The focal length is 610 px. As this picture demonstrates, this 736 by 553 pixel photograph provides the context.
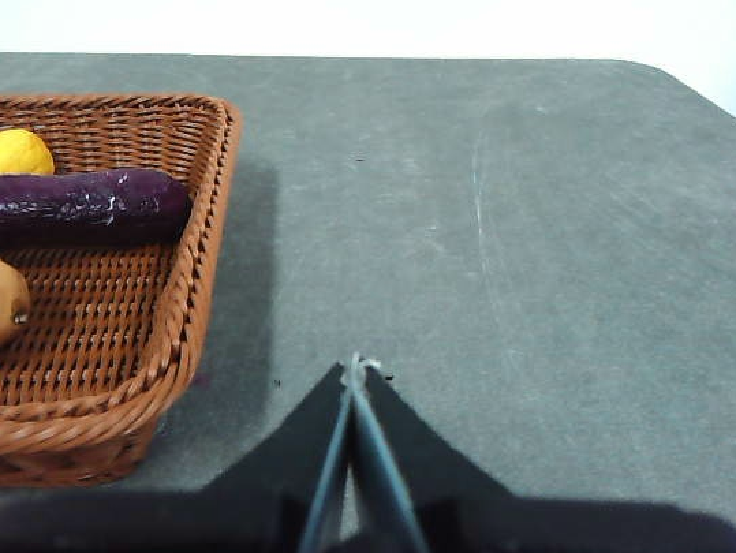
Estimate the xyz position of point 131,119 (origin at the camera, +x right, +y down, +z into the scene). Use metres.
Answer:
(-0.154, -0.103, 0.399)

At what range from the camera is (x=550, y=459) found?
0.261 m

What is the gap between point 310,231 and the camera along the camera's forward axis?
0.397 m

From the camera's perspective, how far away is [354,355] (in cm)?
30.4

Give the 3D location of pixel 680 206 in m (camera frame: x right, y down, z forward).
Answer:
(0.223, -0.050, 0.443)

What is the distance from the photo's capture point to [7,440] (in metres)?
0.187

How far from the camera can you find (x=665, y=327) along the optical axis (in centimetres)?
33.4

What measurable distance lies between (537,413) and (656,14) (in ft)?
1.985

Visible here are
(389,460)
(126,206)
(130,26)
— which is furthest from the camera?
(130,26)

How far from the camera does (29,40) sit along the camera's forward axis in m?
0.667

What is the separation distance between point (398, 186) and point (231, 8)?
0.356 m

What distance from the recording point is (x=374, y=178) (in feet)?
1.521

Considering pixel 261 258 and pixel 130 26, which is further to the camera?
pixel 130 26

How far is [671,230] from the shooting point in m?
0.417

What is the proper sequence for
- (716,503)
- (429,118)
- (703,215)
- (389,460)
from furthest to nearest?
(429,118)
(703,215)
(716,503)
(389,460)

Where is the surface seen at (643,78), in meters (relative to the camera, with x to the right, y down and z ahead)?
(0.312, -0.225, 0.698)

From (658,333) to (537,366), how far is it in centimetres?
7.6

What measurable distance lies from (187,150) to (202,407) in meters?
0.202

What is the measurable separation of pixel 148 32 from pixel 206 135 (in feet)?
1.193

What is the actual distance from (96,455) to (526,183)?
35.1 cm

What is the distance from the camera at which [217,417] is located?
26.8cm

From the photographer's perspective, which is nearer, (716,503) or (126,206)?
(716,503)

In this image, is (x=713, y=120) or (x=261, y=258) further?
(x=713, y=120)
